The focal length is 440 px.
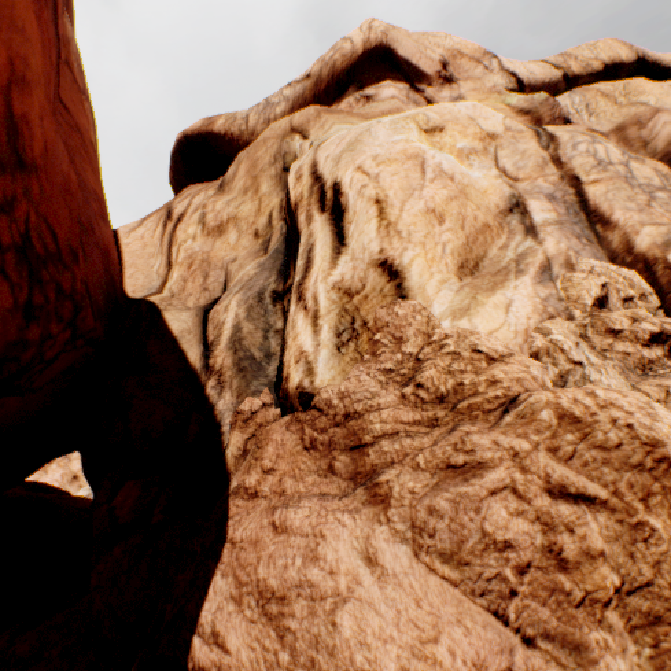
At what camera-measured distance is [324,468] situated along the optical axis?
4029mm

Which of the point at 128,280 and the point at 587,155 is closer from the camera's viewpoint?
the point at 587,155

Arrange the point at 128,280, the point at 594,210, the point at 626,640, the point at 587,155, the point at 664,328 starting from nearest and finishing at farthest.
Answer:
the point at 626,640 → the point at 664,328 → the point at 594,210 → the point at 587,155 → the point at 128,280

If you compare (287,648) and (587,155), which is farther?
(587,155)

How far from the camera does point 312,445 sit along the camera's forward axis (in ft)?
14.0

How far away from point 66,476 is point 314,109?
25.5 meters

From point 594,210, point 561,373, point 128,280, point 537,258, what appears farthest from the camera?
point 128,280

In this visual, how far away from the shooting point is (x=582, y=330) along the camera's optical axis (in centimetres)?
467

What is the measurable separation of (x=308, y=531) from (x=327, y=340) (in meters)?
1.93

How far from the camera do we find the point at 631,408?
3.04 meters

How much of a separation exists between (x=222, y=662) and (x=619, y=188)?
7167 mm

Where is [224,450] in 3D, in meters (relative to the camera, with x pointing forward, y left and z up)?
(5.39, 1.44, -1.48)

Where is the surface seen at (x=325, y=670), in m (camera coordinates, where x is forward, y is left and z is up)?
(2.63, 0.07, -2.15)

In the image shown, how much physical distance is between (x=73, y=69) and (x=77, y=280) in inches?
145

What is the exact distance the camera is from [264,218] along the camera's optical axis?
8.26 m

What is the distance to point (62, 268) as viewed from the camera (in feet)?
16.2

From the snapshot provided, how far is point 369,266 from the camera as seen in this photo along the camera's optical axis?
501 centimetres

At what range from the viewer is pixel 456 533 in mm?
3008

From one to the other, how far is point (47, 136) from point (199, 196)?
4723 millimetres

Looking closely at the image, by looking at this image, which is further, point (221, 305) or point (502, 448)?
point (221, 305)

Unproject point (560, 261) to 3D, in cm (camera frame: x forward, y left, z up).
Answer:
(536, -253, 81)

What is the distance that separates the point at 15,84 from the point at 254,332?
3675mm

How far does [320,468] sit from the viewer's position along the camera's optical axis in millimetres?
4048
